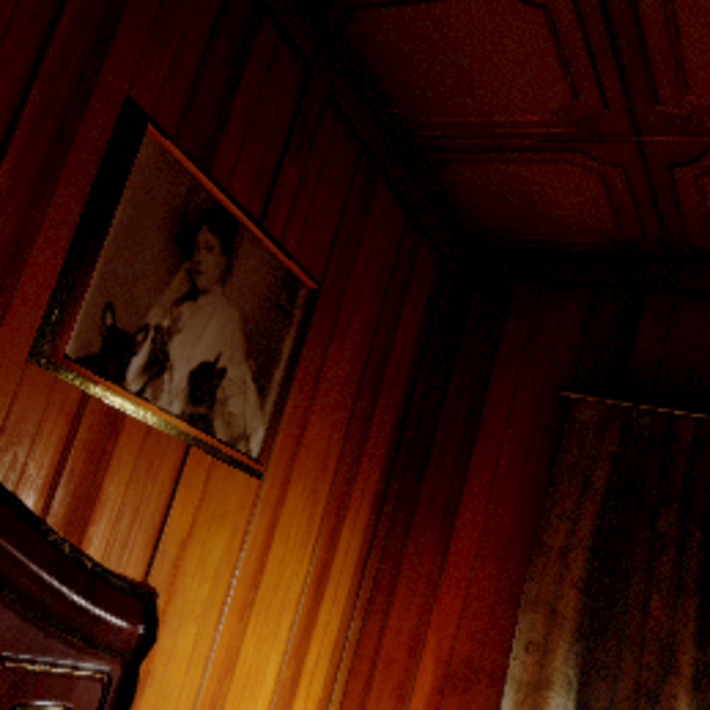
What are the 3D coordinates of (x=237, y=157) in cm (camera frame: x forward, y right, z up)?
(231, -32, 53)

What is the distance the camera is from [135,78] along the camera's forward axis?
1.91m

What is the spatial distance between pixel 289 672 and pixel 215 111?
1.86 metres

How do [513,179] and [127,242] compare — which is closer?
[127,242]

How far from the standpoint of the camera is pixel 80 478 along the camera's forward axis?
1.93m

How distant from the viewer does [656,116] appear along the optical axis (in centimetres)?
269

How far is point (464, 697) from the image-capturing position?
3259 millimetres

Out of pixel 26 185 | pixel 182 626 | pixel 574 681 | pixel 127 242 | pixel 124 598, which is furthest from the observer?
pixel 574 681

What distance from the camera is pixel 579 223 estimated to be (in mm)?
3420

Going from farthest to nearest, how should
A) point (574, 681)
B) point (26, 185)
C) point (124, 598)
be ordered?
point (574, 681)
point (26, 185)
point (124, 598)

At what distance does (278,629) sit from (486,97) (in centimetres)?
178

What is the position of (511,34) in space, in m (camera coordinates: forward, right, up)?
(2.45, 0.39, 0.85)

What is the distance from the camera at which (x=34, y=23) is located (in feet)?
5.31

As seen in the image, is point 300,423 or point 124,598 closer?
point 124,598

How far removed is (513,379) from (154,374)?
6.01 ft

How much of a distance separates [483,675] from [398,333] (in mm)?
1230

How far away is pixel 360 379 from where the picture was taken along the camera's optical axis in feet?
10.4

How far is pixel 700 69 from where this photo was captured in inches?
96.6

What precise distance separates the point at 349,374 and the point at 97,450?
4.15 feet

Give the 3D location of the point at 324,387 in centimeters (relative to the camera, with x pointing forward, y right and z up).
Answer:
(294, -12, -10)

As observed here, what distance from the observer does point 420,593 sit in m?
3.43

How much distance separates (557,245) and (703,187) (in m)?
0.70

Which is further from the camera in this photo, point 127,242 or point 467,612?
point 467,612
